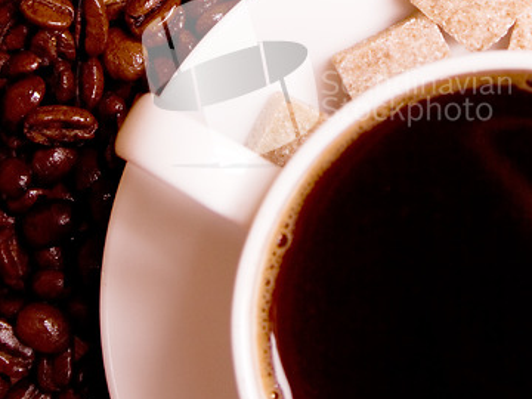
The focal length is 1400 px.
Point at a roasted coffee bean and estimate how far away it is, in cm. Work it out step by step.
Pixel: (59, 124)
Edges: (24, 124), (96, 124)
Size in pixels = 96 − 24 = 72 px
Actual size ≈ 1.2 cm
Depth = focal length × actual size ÷ size in pixels = 1400 × 1.2 ÷ 72 = 23.3 cm
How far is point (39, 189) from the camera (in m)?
0.242
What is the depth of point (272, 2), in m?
0.210
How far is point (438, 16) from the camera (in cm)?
21.1
